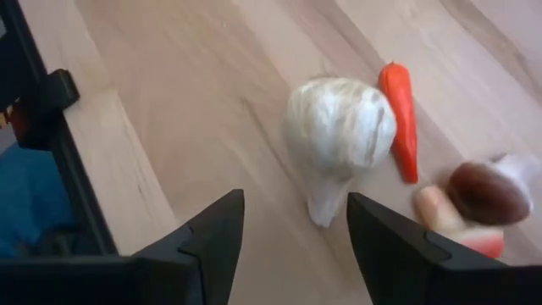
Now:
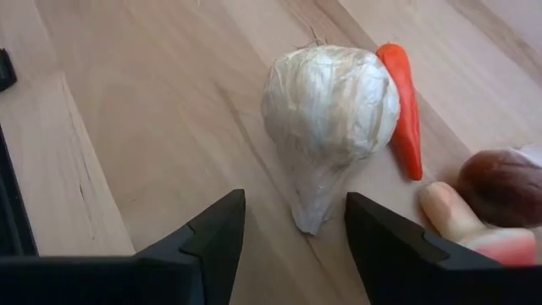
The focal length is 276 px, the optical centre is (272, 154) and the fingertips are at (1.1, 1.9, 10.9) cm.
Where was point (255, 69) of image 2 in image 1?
[274, 82]
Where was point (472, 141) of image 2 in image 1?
[465, 148]
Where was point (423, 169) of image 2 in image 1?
[418, 174]
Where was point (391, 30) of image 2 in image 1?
[397, 46]
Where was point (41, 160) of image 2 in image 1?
[107, 165]
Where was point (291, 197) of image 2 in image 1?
[307, 195]
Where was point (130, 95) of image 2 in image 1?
[172, 108]
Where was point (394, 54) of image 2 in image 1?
[397, 73]
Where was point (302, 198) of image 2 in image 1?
[315, 201]
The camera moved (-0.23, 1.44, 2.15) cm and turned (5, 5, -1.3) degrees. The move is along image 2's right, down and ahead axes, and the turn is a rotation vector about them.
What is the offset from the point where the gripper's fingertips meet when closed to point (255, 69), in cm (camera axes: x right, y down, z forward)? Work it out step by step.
Match in image 1: (274, 82)
Lens distortion: small
Corrected for the turn = (274, 82) rotated by (-5, -5, 1.3) degrees = (251, 107)
Disparity in y = 107 - 69 = 38 px
Pixels from centre = 107 - 154 = -47 px
Depth = (focal length * move down - pixels from centre * move ahead) / disparity = (276 * 1.44 - (-47) * 2.15) / 38 = (397.44 - (-101.05)) / 38 = 498.49 / 38 = 13.1 cm
Right of the camera = (x - centre x) * depth / focal length = (255 - 272) * 13.1 / 276 = -0.8 cm
Down from the camera = (y - centre y) * depth / focal length = (69 - 154) * 13.1 / 276 = -4.0 cm
From the fingertips = (right, down, depth) - fingertips = (-0.8, -4.0, 13.1) - (1.1, 1.9, 10.9) = (-1.9, -5.9, 2.2) cm
Is that point where the fingertips would close? no
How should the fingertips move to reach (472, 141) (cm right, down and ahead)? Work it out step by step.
Match in image 1: (465, 148)
Lens distortion: small
Corrected for the turn = (465, 148) rotated by (-5, -5, 1.3) degrees = (431, 176)
Disparity in x = 431 - 472 = -41 px
Pixels from centre = 431 - 272 = 159 px
Depth = (focal length * move right - pixels from centre * move ahead) / disparity = (276 * (-0.23) - 159 * 2.15) / (-41) = (-63.48 - 341.85) / (-41) = -405.33 / (-41) = 9.9 cm
Right of the camera = (x - centre x) * depth / focal length = (472 - 272) * 9.9 / 276 = 7.2 cm
Down from the camera = (y - centre y) * depth / focal length = (141 - 154) * 9.9 / 276 = -0.5 cm
From the fingertips = (right, down, depth) - fingertips = (7.2, -0.5, 9.9) - (1.1, 1.9, 10.9) = (6.1, -2.4, -1.0) cm
Is that point where the fingertips would close? no
